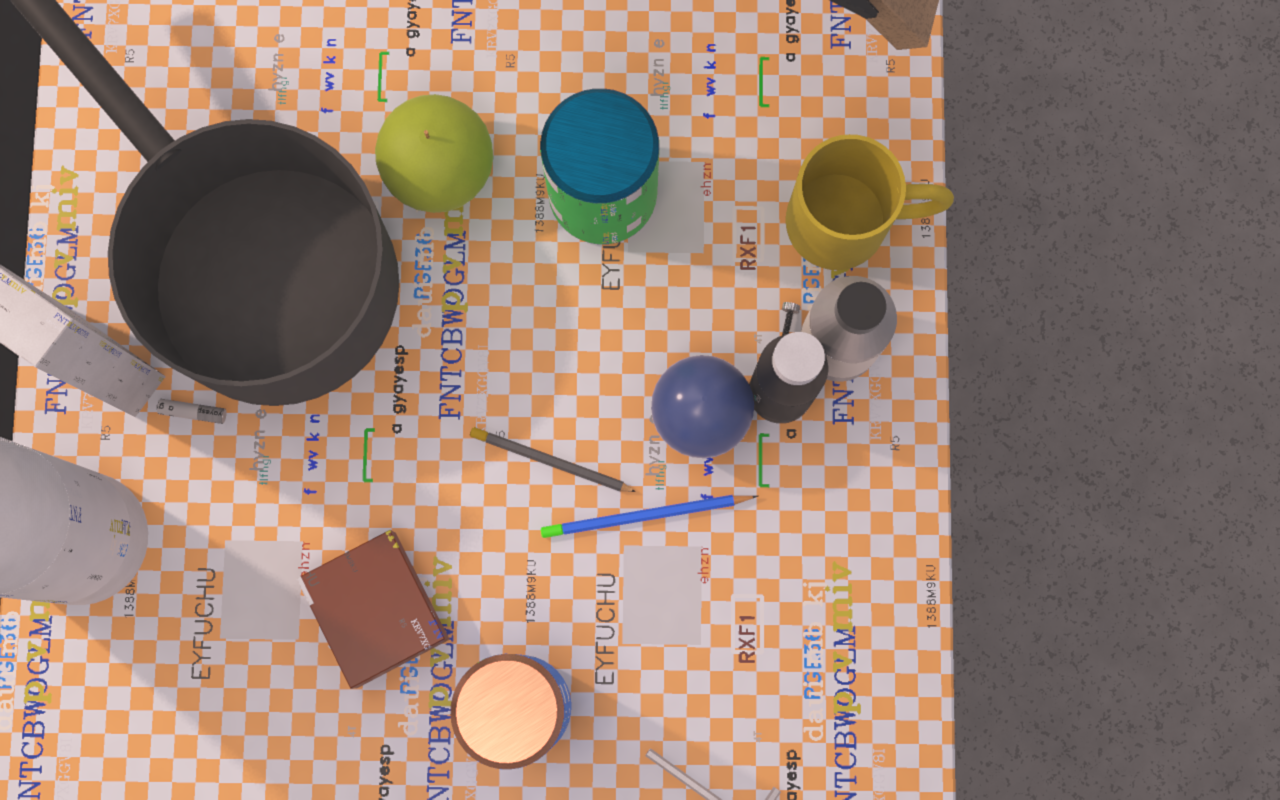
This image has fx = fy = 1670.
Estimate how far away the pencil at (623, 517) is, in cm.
110.1
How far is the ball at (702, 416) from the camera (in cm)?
106.4
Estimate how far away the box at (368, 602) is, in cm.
107.7
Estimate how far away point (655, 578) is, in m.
1.097
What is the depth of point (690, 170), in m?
1.141
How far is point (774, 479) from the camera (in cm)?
110.8
